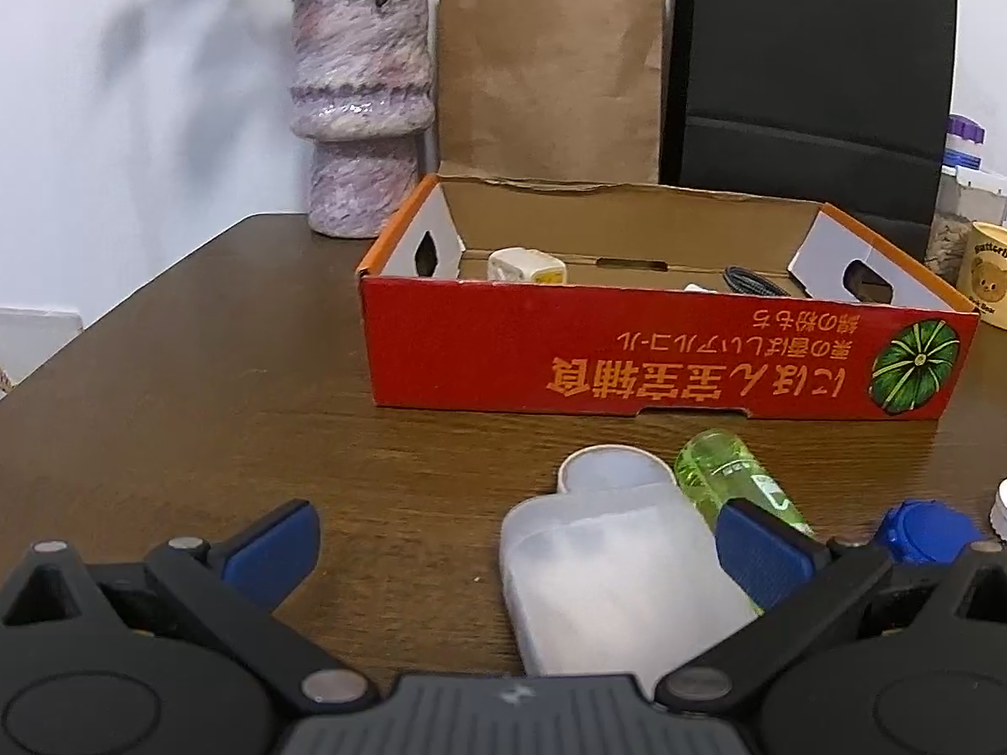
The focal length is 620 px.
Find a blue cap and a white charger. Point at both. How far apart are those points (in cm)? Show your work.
Blue cap: at (924, 529), depth ≈ 20.4 cm
White charger: at (528, 267), depth ≈ 37.5 cm
Difference in the image plane ≈ 19.9 cm
Depth difference = 37.5 − 20.4 = 17.1 cm
Distance = √(difference in the image plane² + depth difference²) = √(19.9² + 17.1²) = 26.2 cm
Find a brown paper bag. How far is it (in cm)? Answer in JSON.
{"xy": [553, 62], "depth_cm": 50.7}
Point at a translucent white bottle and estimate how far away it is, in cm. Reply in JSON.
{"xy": [607, 571], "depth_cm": 16.9}
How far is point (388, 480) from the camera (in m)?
0.259
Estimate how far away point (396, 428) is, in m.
0.292
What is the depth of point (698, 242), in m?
0.492
